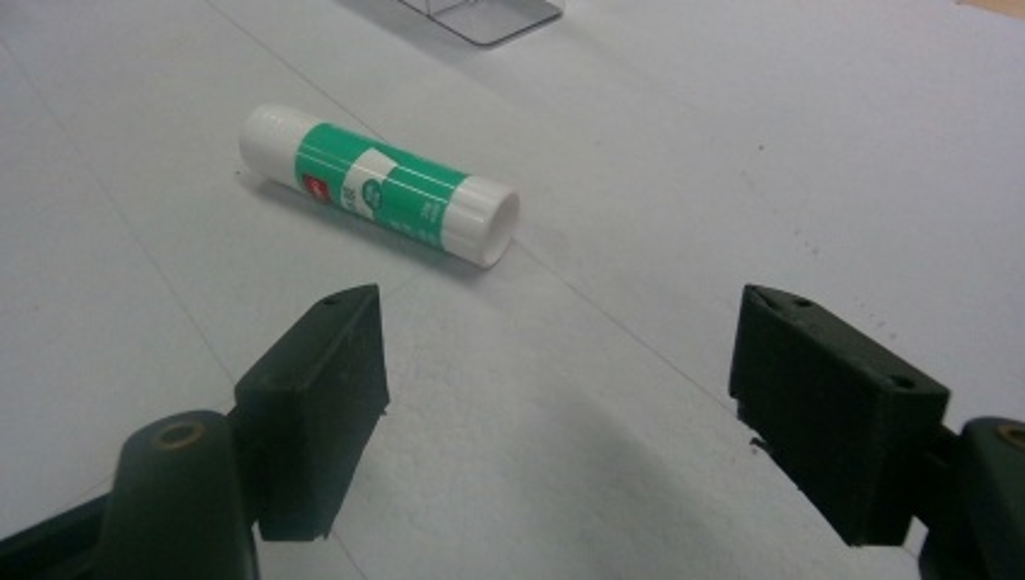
real length of the glue stick?
(A) 7.2 inches
(B) 3.8 inches
Answer: B
Set the gripper width for the glue stick: how wide is it? [inches]
Answer: 0.9 inches
